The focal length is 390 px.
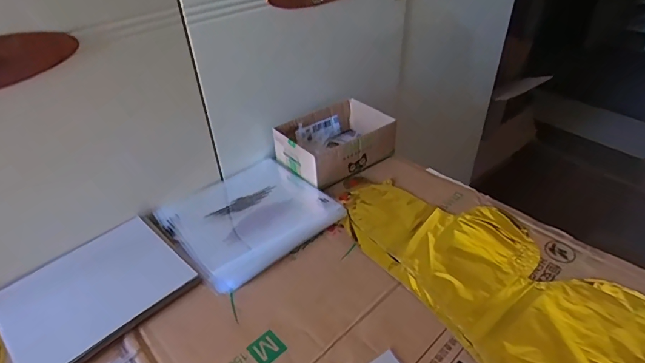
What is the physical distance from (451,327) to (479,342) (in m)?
0.03

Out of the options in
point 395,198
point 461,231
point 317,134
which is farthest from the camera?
point 317,134

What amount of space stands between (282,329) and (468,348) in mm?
209

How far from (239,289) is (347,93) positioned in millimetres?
800

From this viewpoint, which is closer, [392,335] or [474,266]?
[392,335]

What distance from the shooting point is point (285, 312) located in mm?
472

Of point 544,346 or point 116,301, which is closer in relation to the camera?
point 544,346

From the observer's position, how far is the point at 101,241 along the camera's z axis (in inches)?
22.29

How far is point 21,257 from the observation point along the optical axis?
0.60 meters

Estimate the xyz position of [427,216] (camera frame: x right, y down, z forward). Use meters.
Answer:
(0.156, 0.052, 0.586)

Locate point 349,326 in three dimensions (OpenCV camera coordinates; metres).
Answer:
(0.031, 0.168, 0.457)

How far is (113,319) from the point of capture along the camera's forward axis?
0.47 metres

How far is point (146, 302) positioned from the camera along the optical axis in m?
0.49

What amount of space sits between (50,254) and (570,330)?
737mm

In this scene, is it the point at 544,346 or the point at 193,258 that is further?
the point at 193,258

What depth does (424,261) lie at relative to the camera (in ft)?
1.70

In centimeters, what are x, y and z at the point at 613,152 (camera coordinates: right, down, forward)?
(162.3, -16.4, 218.7)

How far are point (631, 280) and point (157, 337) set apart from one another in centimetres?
59.6

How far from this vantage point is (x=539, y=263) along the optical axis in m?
0.53

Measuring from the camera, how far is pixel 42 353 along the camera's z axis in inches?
17.04

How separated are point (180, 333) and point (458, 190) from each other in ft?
1.53

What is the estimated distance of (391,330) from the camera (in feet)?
1.48

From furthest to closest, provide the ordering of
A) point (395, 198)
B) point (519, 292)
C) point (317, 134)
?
point (317, 134) → point (395, 198) → point (519, 292)
